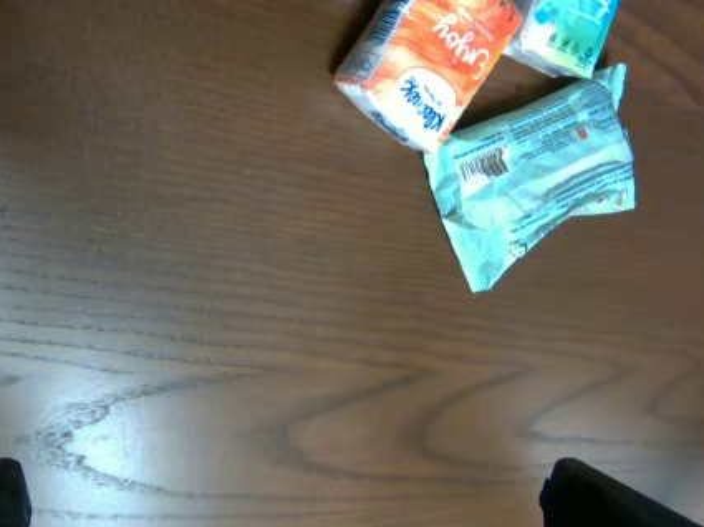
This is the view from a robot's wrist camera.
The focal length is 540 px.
Input: How far off is the orange box at (429,48) from the hand's fingertips?
Output: around 19 cm
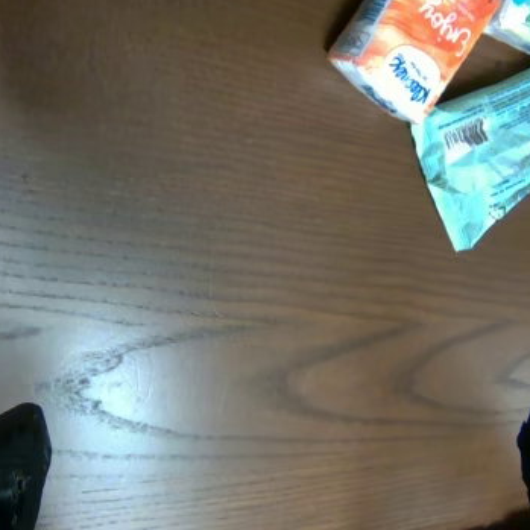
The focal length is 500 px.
Input: How far off is the orange box at (409,37) from the hand's fingertips?
Output: around 19 cm
